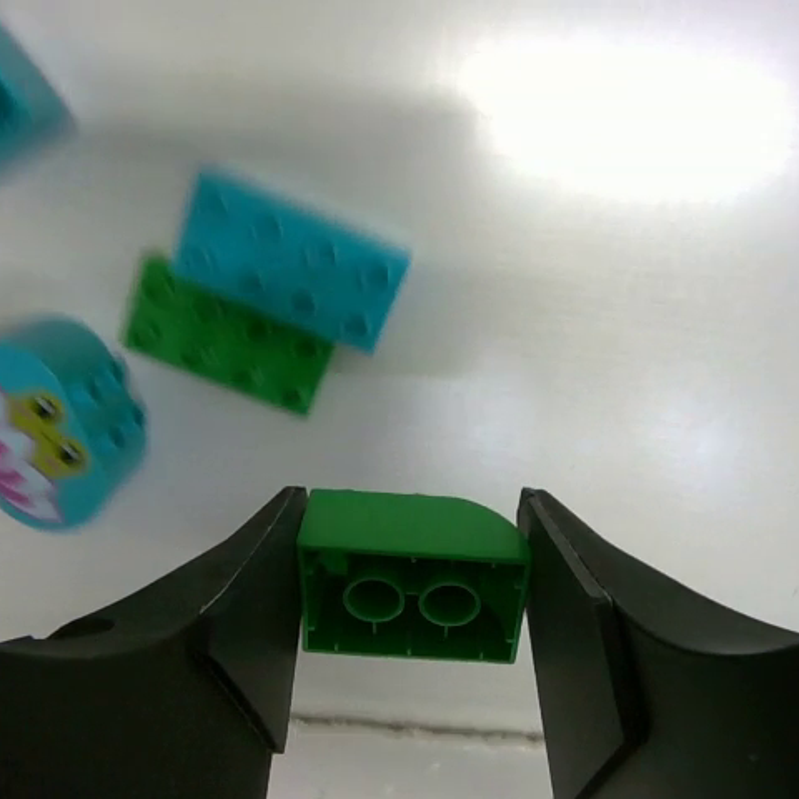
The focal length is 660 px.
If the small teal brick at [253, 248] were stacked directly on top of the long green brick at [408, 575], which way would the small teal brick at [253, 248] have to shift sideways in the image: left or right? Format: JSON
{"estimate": "right"}

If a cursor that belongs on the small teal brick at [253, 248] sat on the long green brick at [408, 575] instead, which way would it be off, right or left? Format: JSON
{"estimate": "right"}

